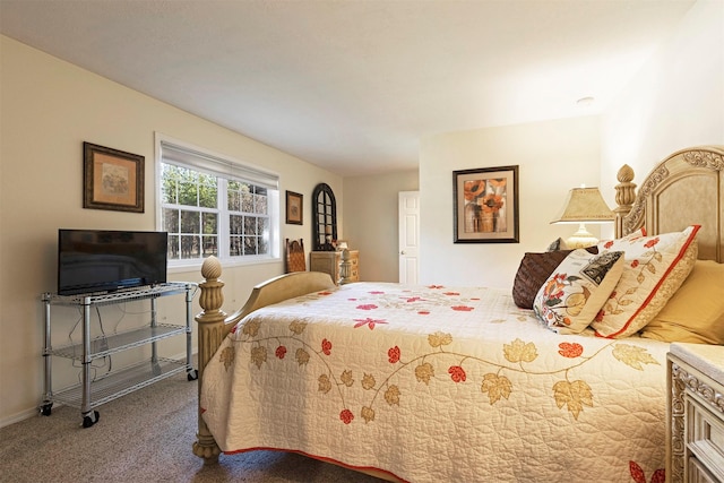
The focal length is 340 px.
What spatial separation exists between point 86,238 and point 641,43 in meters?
3.84

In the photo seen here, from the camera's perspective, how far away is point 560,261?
5.76 feet

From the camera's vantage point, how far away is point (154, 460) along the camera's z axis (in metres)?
1.66

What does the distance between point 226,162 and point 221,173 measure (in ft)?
0.50

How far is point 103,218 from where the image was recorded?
260cm

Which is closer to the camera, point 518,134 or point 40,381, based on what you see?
point 40,381

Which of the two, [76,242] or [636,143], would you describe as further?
[636,143]

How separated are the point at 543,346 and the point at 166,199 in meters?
3.30

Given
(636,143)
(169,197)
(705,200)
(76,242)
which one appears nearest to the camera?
(705,200)

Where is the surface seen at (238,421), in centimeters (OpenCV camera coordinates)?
(-54, 79, 149)

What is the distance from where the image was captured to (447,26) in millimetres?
2010

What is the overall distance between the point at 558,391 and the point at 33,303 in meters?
2.98

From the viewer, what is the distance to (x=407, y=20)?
195 cm

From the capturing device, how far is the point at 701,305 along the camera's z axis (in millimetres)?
1165

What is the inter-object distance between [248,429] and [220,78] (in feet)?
7.92

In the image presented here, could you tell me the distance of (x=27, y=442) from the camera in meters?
1.86

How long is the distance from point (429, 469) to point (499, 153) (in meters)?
3.45

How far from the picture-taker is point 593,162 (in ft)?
11.5

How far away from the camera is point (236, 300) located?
3988 millimetres

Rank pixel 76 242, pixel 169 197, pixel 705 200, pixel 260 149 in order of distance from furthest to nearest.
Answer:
pixel 260 149
pixel 169 197
pixel 76 242
pixel 705 200

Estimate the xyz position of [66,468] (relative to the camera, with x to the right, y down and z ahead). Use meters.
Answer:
(-1.41, 1.09, 1.63)

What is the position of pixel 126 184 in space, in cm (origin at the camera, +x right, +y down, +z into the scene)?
(-190, -46, 274)

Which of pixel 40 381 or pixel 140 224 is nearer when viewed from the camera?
pixel 40 381
